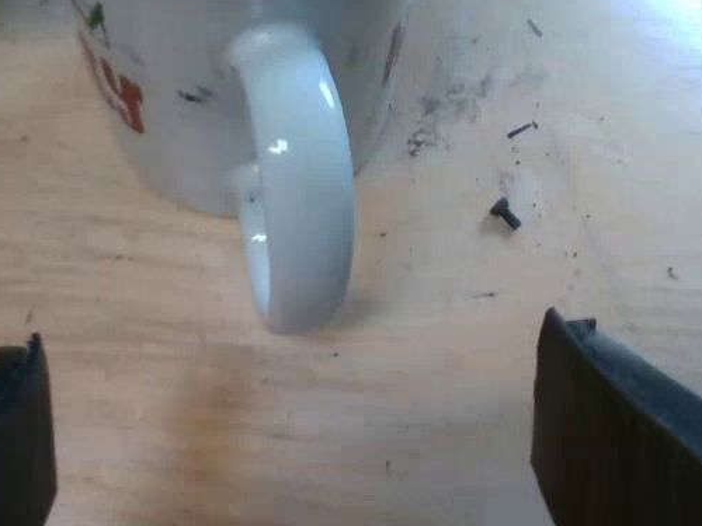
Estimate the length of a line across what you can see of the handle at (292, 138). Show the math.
True size ≈ 6.4 cm
Opposite edges: (288, 25), (301, 331)
Size in the image = sqrt((301 - 288)^2 + (331 - 25)^2) = 306 px
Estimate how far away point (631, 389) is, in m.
0.090
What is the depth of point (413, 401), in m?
0.210
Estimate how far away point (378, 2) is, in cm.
17.1
